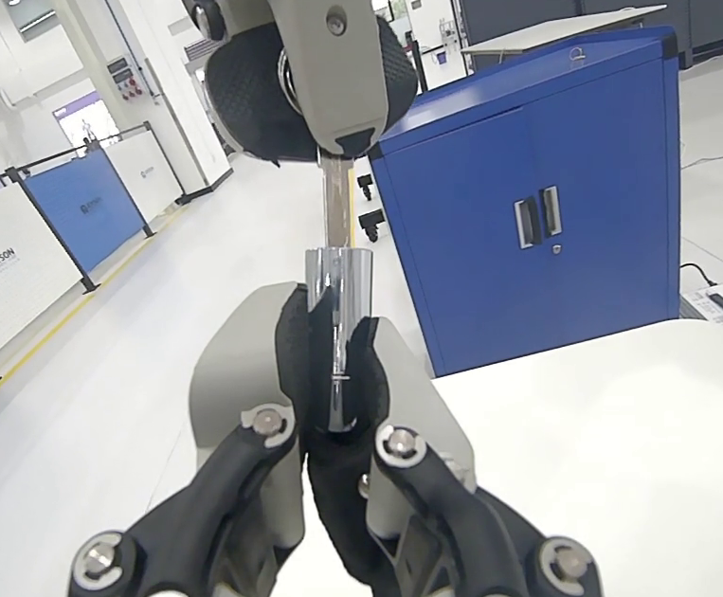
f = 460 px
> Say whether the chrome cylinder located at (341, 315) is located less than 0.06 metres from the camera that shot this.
No
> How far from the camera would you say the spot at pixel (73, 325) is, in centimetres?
It's about 329.5 centimetres away.
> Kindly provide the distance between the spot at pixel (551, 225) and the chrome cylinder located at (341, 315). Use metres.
About 1.013 metres apart.
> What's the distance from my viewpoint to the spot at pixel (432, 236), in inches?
41.0 inches from the camera.
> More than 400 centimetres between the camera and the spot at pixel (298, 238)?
No
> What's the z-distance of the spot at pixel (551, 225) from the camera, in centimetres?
102.7 centimetres.
